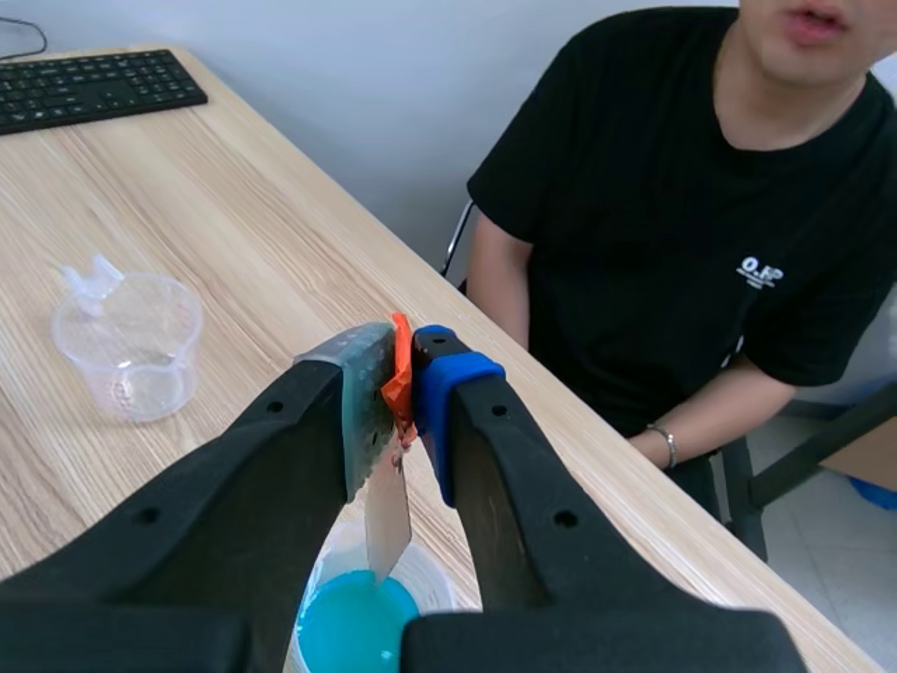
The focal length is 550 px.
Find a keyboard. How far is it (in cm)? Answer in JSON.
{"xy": [48, 91], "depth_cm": 62.6}
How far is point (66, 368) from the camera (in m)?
0.439
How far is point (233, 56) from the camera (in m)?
0.804
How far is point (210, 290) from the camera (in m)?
0.527
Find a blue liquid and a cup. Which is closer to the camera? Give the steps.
Blue liquid: pixel (351, 624), depth ≈ 36.1 cm
Cup: pixel (126, 328), depth ≈ 43.4 cm
Depths: 36.1 < 43.4
Closer to the camera: blue liquid
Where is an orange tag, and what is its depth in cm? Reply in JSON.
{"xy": [397, 391], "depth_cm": 11.8}
